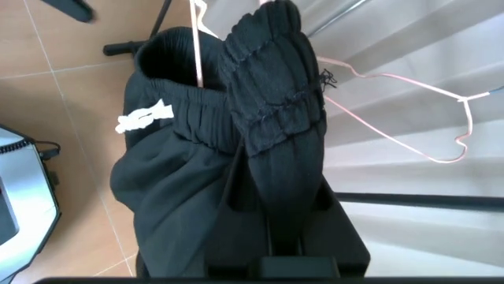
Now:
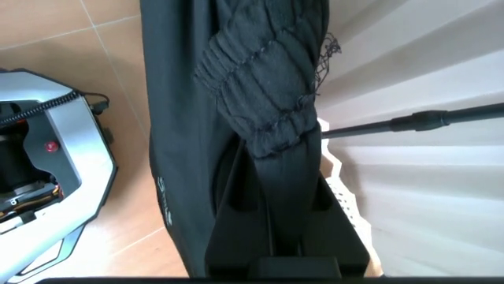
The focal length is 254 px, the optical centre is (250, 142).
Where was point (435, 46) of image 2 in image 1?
[346, 124]
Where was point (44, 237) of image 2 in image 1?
out of view
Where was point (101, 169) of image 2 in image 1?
[43, 215]
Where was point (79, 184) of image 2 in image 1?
[16, 232]
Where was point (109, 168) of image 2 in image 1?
[53, 214]
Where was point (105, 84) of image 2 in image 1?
[57, 127]
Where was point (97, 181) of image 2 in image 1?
[35, 228]
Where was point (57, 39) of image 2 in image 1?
[11, 80]
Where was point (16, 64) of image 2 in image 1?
out of view
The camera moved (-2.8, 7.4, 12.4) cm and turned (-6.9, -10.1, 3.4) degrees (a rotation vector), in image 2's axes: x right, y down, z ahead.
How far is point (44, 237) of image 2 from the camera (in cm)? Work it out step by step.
Same point in image 1: out of view, so can't triangulate
Estimated depth: about 68.0 cm
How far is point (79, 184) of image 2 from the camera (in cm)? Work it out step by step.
Same point in image 1: (16, 232)
Lens distortion: too large to triangulate
Estimated depth: about 72.6 cm
